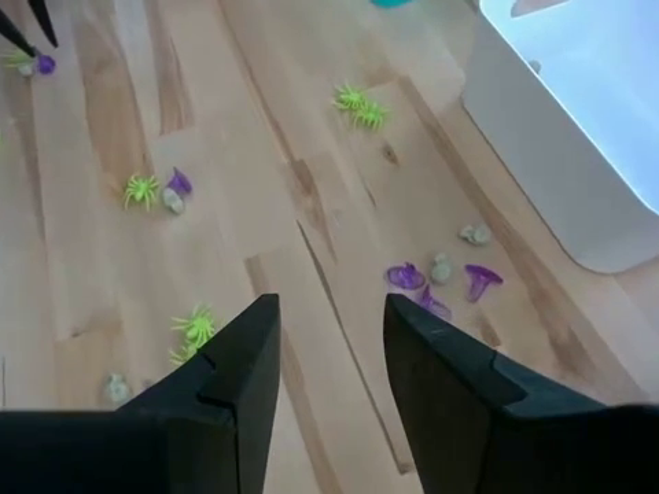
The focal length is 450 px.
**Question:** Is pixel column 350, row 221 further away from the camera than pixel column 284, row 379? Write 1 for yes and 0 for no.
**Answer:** 1

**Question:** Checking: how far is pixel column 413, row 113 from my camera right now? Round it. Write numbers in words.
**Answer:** Thirty-five centimetres.

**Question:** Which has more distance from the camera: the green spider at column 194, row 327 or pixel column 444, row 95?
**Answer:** Pixel column 444, row 95.

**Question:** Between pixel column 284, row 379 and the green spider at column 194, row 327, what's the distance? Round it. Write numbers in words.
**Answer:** Seven centimetres.

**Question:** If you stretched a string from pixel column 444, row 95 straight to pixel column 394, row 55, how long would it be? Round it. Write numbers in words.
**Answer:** Six centimetres.

